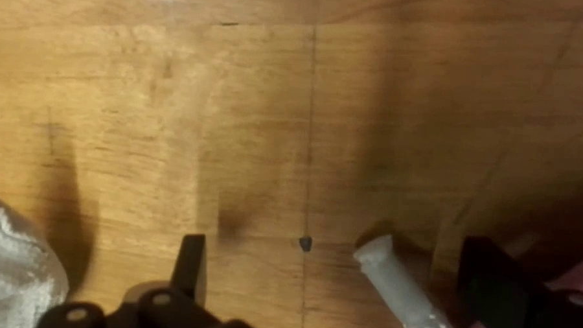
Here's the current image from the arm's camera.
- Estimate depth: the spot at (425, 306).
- 165 millimetres
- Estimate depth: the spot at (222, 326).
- 95 millimetres
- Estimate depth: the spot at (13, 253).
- 148 millimetres
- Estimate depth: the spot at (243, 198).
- 177 millimetres
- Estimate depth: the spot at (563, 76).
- 159 millimetres
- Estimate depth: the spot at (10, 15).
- 160 millimetres
